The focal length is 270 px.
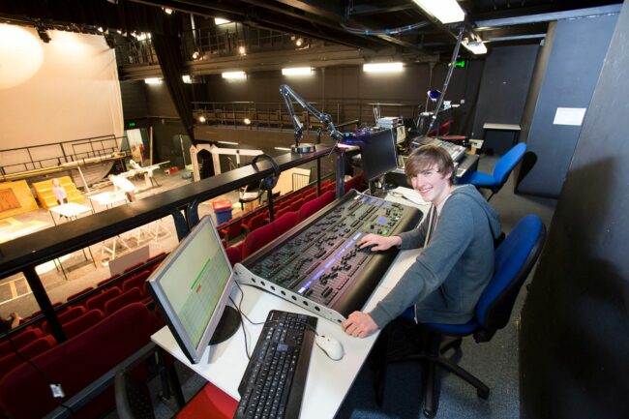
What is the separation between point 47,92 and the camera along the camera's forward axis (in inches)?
346

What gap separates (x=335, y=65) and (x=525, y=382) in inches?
315

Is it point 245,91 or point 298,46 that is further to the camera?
point 245,91

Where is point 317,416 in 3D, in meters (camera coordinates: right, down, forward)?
(0.01, 0.58, 0.76)

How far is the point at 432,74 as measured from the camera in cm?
752

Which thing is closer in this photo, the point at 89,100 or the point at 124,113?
the point at 89,100

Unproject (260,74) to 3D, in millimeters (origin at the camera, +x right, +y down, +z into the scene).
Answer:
(-2044, -5157, 10406)

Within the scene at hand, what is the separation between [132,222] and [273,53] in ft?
29.3

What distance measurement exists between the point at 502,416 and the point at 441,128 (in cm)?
577

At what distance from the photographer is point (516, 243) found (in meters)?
1.21

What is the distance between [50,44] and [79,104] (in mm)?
1958

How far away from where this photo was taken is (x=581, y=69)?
11.9 ft

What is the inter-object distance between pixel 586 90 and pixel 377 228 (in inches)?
163

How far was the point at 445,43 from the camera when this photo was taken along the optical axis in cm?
495

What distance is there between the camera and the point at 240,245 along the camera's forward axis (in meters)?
1.87

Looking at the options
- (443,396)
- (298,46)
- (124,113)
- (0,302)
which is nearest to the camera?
(443,396)

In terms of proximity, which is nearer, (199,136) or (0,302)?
(0,302)

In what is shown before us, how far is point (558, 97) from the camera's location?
12.6 ft

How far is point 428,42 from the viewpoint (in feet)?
16.3

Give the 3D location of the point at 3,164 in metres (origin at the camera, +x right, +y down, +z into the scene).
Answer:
(-10.08, -1.44, 8.86)

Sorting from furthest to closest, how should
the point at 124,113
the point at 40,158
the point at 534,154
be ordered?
1. the point at 124,113
2. the point at 40,158
3. the point at 534,154

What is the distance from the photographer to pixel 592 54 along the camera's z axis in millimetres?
3527

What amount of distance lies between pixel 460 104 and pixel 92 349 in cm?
871
